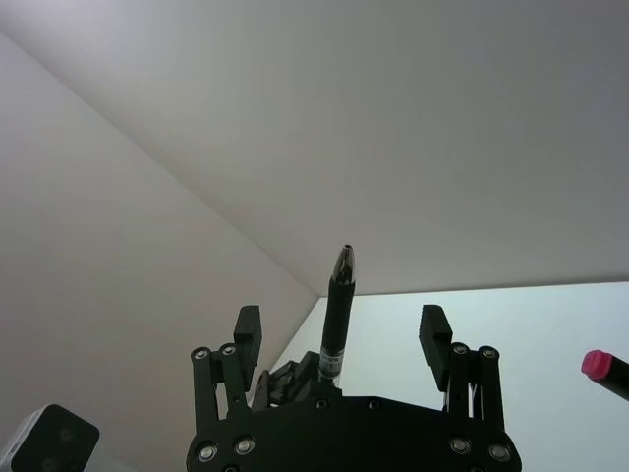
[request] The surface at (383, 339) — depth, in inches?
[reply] That's 25.0 inches.
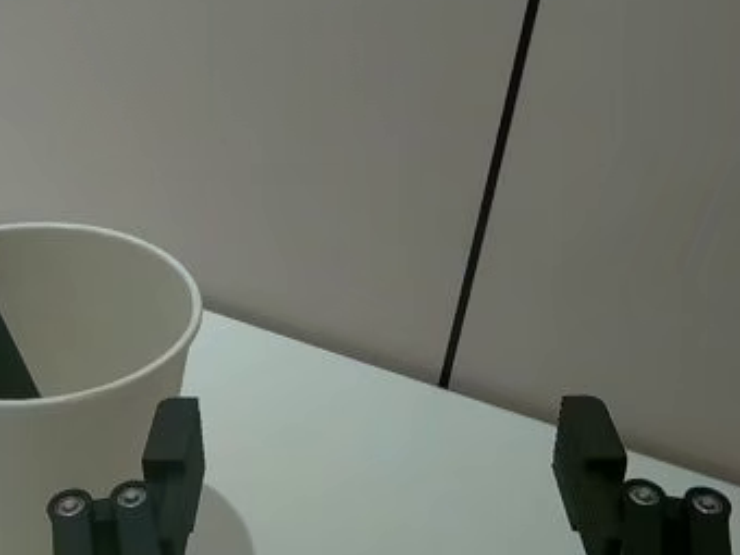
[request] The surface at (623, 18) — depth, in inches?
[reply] That's 12.4 inches.
